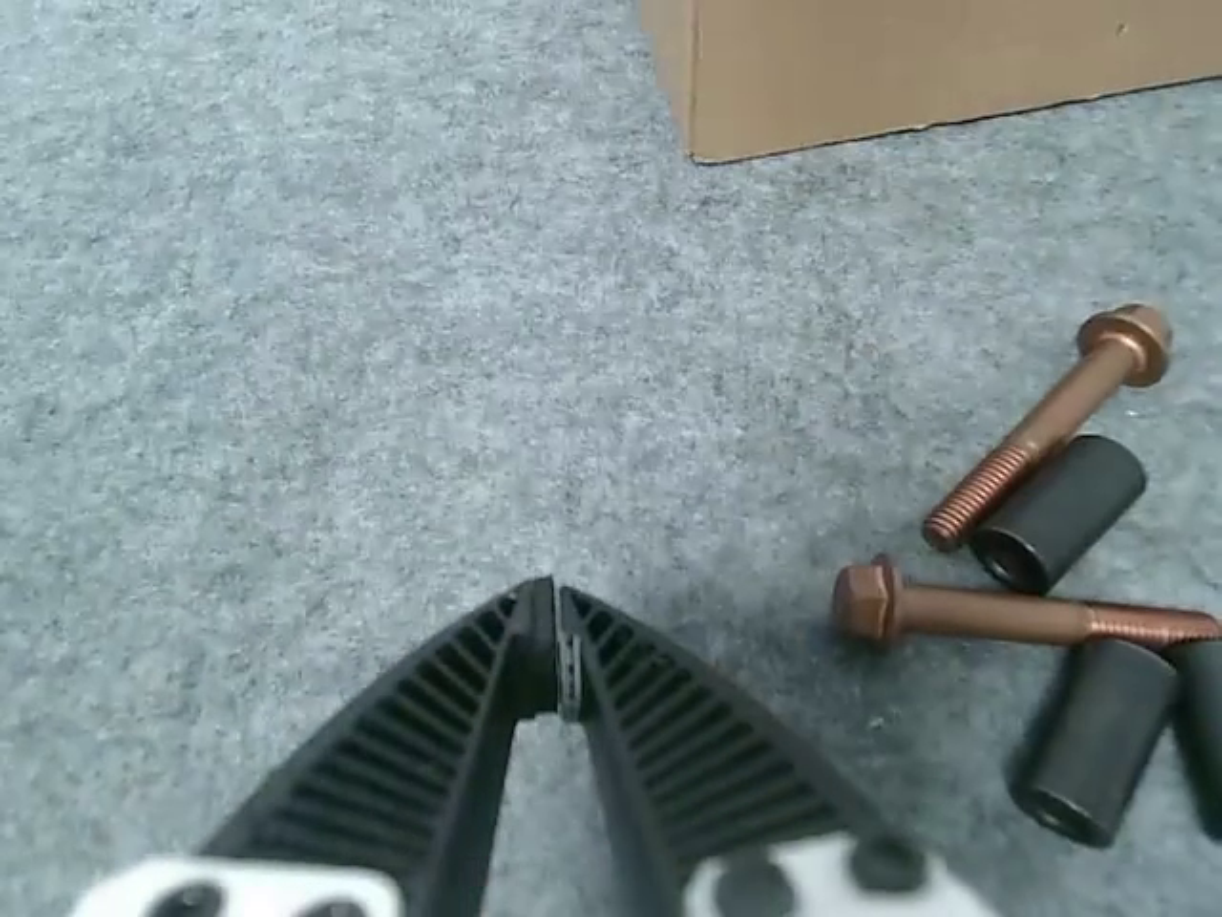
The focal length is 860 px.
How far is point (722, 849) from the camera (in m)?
0.079
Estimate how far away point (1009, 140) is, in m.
0.245
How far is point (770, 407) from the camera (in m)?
0.206
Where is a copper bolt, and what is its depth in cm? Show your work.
Position in the image: (1121, 342)
Endpoints: (941, 500), (1162, 317)
Span in the image = √((1162 - 941)² + (500 - 317)²) = 287 px
Real span ≈ 6.5 cm
Depth = focal length · real span / span in the image = 860 · 6.5 / 287 = 19.5 cm
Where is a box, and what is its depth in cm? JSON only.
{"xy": [760, 75], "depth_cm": 21.6}
